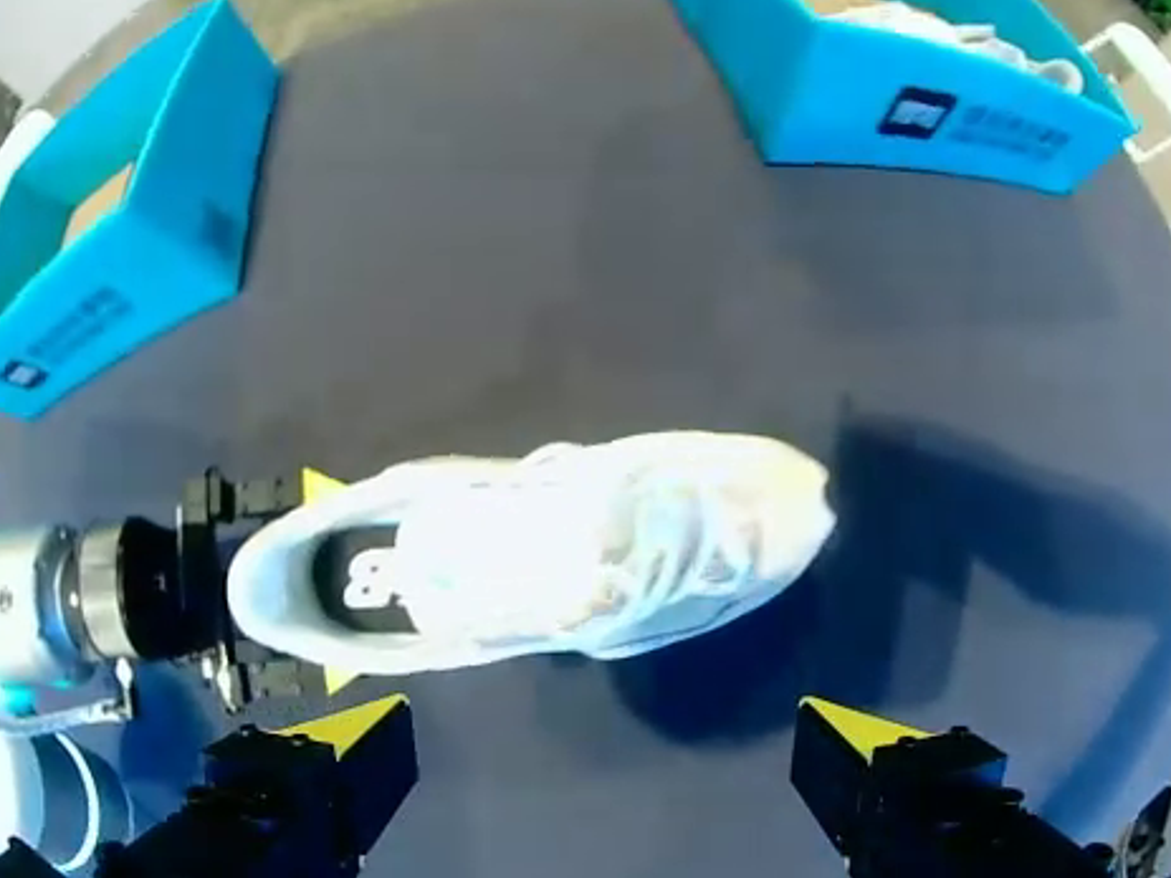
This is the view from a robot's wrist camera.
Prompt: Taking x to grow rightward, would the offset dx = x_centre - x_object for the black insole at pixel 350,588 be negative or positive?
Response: positive

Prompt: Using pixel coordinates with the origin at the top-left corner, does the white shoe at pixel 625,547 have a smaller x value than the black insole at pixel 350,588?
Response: no

